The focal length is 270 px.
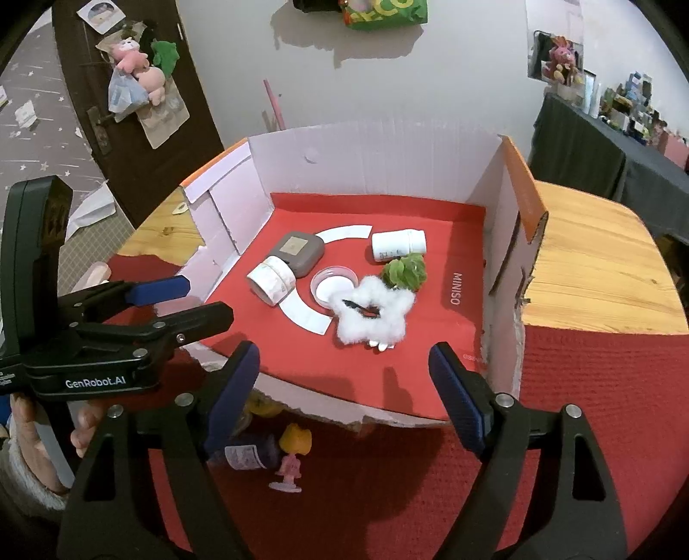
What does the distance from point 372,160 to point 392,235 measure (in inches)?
3.26

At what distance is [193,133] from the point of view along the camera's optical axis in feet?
4.128

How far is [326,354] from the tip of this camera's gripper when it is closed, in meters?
0.069

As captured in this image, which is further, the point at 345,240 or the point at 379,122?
the point at 345,240

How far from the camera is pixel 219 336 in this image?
218 mm

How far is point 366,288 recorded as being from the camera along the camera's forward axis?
8.16 inches

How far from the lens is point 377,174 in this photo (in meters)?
0.260

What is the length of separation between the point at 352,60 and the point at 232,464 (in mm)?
1366

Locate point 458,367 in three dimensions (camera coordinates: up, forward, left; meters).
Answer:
(-0.034, 0.089, -0.044)

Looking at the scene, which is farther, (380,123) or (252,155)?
(252,155)

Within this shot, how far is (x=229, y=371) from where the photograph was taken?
0.281 ft

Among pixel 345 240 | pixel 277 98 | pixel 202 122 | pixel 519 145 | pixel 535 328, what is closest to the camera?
pixel 535 328

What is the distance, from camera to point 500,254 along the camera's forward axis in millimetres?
191

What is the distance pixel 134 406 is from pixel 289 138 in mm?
329

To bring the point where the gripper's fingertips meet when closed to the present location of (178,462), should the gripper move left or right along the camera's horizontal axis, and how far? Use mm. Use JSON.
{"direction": "left", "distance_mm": 41}

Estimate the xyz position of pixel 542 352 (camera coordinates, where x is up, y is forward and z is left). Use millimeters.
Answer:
(-61, 160, -158)

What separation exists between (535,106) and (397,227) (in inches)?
46.55

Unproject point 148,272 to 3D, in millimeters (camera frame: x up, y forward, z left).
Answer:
(5, 319, 287)

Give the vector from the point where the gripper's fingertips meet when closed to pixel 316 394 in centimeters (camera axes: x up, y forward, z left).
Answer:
(-4.2, 3.3, 1.8)

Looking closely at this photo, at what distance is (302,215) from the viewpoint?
1.054 ft

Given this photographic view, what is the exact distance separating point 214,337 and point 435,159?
0.856ft

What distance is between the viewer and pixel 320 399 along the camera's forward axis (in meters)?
0.153

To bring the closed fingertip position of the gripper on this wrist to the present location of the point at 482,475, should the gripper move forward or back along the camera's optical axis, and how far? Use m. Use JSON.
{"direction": "back", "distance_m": 0.086}

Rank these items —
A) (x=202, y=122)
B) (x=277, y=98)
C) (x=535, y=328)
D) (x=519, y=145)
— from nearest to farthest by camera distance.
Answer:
1. (x=535, y=328)
2. (x=519, y=145)
3. (x=277, y=98)
4. (x=202, y=122)

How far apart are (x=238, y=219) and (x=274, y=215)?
60 mm

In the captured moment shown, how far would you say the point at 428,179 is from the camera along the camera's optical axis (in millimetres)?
241

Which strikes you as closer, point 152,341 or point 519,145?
point 152,341
